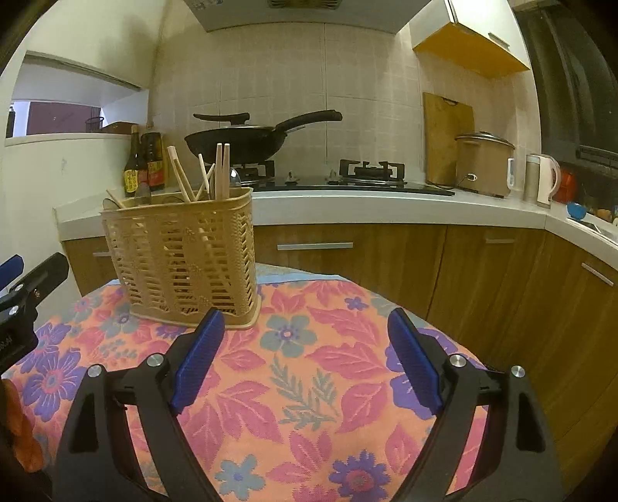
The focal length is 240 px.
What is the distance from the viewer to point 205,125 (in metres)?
0.857

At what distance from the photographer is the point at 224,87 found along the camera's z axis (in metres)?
0.803

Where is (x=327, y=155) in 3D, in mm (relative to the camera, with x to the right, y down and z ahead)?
(83, -410, 951)

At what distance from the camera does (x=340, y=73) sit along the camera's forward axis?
81.5cm

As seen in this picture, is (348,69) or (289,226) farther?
(348,69)

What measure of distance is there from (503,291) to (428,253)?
0.386m

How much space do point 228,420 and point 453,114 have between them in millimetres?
1340

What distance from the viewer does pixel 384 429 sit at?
0.456ft

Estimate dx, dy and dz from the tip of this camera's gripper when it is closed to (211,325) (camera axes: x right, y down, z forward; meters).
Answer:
(-0.044, -0.003, -0.032)

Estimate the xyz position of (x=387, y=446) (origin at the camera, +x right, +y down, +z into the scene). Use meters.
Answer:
(0.059, 0.144, 0.124)

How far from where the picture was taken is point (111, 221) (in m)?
0.199

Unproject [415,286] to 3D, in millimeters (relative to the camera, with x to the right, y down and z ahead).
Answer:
(257, 84, 523)

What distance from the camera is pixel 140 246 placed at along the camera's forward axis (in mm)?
210

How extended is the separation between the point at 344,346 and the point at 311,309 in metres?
0.074

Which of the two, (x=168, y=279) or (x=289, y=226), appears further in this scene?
(x=289, y=226)

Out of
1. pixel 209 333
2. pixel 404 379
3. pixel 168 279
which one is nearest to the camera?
pixel 209 333

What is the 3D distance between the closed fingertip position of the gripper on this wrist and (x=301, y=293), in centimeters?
19.6

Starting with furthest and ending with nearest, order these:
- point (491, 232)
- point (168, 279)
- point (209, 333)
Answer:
point (491, 232) → point (168, 279) → point (209, 333)

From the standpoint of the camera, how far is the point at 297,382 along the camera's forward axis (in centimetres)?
18.9

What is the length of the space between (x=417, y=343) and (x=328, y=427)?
12.1 centimetres

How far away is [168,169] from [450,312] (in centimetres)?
119.5

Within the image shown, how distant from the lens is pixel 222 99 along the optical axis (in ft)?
2.696

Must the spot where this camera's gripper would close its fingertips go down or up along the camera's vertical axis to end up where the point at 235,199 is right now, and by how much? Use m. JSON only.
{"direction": "up", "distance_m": 0.083}

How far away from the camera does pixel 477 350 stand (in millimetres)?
658

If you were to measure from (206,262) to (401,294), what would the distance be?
0.452 m

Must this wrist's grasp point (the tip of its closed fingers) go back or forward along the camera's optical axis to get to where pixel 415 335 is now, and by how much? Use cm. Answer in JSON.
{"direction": "back", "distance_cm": 4.3}
